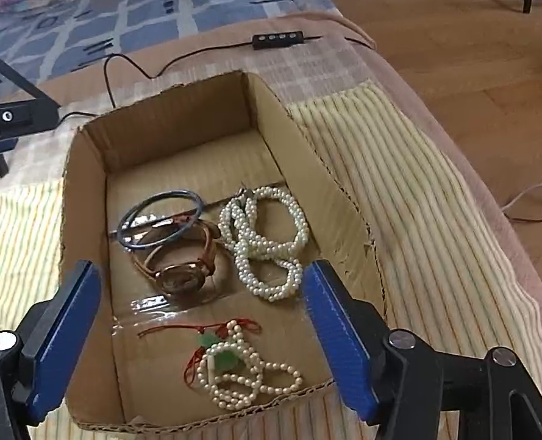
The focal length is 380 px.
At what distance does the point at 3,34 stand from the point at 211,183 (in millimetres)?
1014

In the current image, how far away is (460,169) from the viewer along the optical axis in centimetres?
31.5

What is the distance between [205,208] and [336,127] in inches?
5.55

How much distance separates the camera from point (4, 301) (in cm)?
26.1

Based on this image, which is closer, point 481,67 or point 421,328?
point 421,328

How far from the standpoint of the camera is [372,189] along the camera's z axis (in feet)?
0.96

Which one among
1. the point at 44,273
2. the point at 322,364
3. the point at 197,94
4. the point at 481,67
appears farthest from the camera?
the point at 481,67

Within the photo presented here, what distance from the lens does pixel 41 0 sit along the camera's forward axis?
0.83 meters

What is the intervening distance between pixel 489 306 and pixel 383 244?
3.66 inches

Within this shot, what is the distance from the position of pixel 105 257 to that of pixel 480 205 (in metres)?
0.31

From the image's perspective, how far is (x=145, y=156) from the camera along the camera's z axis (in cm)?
33.5

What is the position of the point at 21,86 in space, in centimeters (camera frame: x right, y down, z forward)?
(-32.5, -17.1, 39.1)

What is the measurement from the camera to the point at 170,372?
220mm

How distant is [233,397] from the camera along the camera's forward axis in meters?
0.20

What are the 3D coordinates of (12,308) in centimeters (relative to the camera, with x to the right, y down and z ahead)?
(-21.0, 8.3, 25.5)

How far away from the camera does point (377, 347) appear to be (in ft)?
0.27

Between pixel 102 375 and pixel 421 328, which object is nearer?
pixel 102 375

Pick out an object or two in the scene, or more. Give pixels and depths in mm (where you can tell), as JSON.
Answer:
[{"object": "shallow cardboard box", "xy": [274, 123], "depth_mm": 293}, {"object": "green bead", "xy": [238, 364], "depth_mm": 215}, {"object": "yellow striped cloth", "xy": [411, 190], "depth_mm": 285}, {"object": "coiled white pearl strand", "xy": [268, 245]}, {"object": "rose-gold watch", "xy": [183, 272], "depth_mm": 240}]
